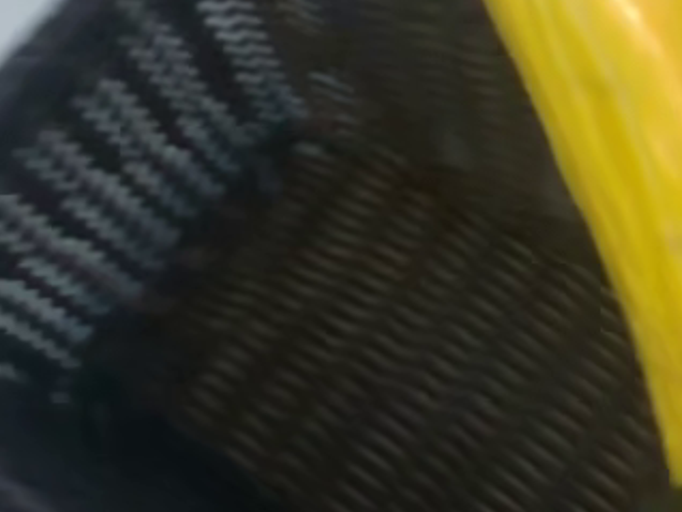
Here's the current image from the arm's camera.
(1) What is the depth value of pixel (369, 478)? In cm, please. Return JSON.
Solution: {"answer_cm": 44}
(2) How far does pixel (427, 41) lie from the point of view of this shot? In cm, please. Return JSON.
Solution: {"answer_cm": 45}
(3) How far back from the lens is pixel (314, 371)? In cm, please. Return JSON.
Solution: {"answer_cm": 48}
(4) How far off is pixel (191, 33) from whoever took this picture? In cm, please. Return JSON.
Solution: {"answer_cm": 50}
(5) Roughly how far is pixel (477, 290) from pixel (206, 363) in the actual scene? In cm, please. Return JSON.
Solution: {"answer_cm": 12}
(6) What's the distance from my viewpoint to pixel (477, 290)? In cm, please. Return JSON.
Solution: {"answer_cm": 48}
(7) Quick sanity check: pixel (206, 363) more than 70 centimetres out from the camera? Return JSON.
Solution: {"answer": false}
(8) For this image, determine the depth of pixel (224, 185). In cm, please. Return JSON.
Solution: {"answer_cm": 55}
